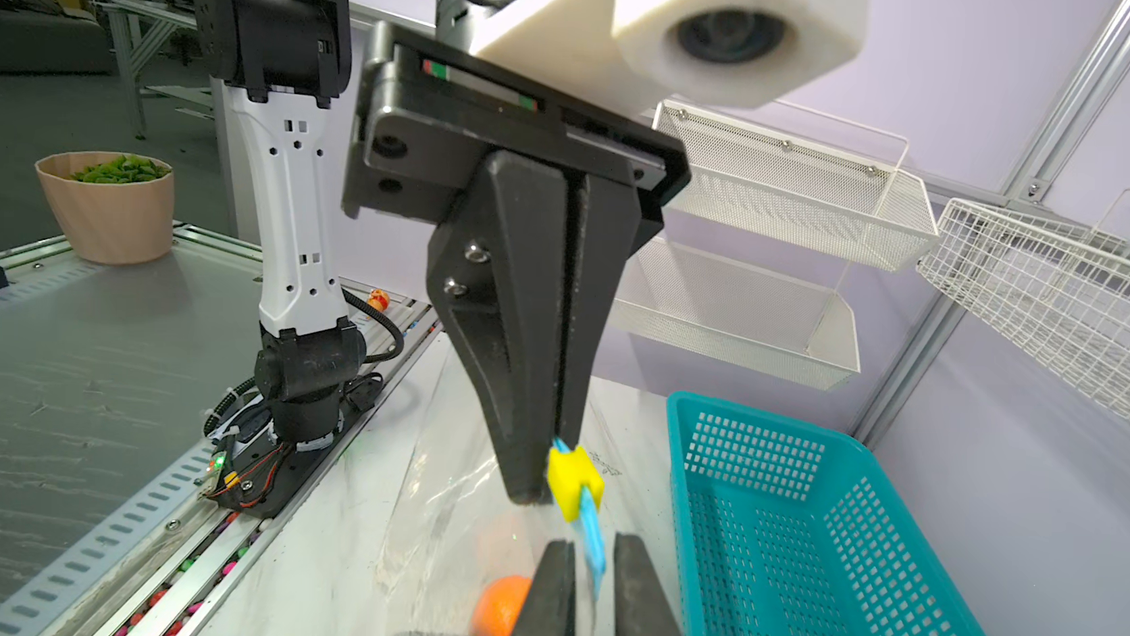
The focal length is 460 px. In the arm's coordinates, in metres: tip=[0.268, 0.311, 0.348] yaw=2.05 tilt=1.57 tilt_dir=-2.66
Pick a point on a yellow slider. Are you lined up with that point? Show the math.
Yellow slider: at (575, 474)
Spot straight below the gripper: (584, 559)
Error right in the image ≈ -0.005 m
Error up in the image ≈ 0.013 m
Image right, in the arm's axes = (cos(yaw), sin(yaw)) = (cos(2.05), sin(2.05)) = (-0.461, 0.887)
Image up, in the arm's axes = (-sin(yaw), cos(yaw)) = (-0.887, -0.461)
Move = error right × image right + error up × image up = -0.005 × (-0.461, 0.887) + 0.013 × (-0.887, -0.461) = (-0.009, -0.010) m
Target = tip + move = (0.268, 0.311) + (-0.009, -0.010) = (0.259, 0.301) m
Distance to move = √((-0.009)² + (-0.010)²) = 0.013 m
Lined up (within 0.02 m)? 0.013 < 0.02, so yes
